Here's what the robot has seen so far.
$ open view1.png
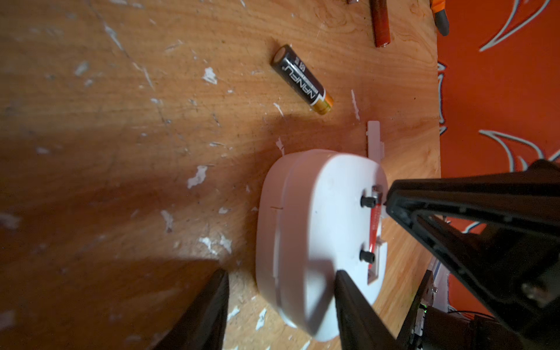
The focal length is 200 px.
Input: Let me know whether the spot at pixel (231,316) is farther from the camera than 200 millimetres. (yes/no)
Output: no
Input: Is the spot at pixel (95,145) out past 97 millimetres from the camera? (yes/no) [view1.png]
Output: no
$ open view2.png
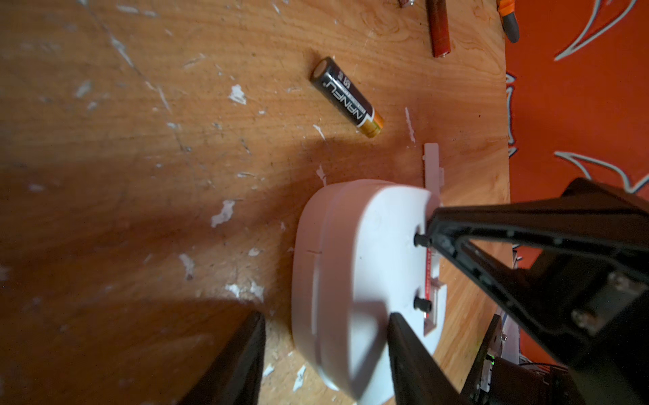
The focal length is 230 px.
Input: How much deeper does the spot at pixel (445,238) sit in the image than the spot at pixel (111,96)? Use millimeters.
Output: approximately 51 millimetres
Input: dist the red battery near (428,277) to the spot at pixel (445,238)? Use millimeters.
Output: approximately 21 millimetres
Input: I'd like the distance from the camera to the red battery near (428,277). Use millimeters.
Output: approximately 117 millimetres
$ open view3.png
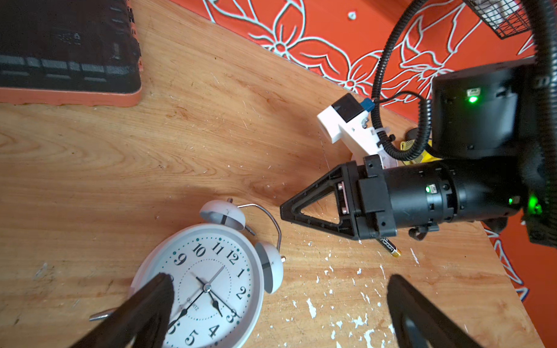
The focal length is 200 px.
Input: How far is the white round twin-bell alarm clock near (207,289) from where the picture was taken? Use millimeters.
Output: approximately 179 millimetres
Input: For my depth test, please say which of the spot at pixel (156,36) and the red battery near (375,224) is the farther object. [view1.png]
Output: the red battery near (375,224)
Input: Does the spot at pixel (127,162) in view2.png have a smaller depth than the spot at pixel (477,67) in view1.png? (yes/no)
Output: yes
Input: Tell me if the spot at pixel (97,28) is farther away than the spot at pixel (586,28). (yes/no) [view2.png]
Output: no
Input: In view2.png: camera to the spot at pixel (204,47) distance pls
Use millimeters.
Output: approximately 82 millimetres
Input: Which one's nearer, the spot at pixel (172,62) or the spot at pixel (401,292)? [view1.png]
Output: the spot at pixel (172,62)
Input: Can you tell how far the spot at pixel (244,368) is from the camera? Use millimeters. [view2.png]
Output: approximately 77 millimetres
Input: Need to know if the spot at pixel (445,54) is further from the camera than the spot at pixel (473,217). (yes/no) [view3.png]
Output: yes
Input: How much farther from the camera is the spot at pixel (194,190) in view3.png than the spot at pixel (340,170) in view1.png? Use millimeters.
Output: 160 millimetres
